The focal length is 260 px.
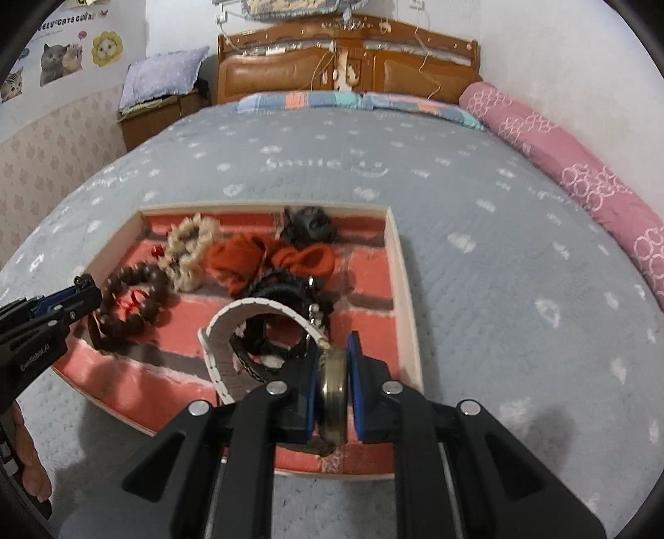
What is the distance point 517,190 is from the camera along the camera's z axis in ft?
1.446

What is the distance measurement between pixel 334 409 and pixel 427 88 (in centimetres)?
174.9

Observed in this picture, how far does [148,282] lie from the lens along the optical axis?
0.217m

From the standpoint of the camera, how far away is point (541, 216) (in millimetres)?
360

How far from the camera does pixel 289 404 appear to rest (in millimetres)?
73

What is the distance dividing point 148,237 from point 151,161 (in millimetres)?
456

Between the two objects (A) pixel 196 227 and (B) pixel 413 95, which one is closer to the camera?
(A) pixel 196 227

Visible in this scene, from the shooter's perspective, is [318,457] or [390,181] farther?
[390,181]

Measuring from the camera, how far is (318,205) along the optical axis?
26.3cm

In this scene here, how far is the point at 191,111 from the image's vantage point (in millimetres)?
1233

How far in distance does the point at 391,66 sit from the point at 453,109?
51.2 centimetres

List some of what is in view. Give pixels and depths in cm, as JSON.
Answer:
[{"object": "round metal watch case", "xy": [333, 388], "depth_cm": 8.6}]

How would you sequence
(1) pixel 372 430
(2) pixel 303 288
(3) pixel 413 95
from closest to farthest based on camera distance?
1. (1) pixel 372 430
2. (2) pixel 303 288
3. (3) pixel 413 95

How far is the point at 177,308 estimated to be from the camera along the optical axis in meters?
0.200

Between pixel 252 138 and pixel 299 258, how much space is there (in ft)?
1.944

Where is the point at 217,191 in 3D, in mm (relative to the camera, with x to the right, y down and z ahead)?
(-187, -130, 370)

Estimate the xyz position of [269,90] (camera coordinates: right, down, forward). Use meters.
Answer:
(-0.393, -1.139, 1.272)

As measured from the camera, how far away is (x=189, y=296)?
21.0 centimetres
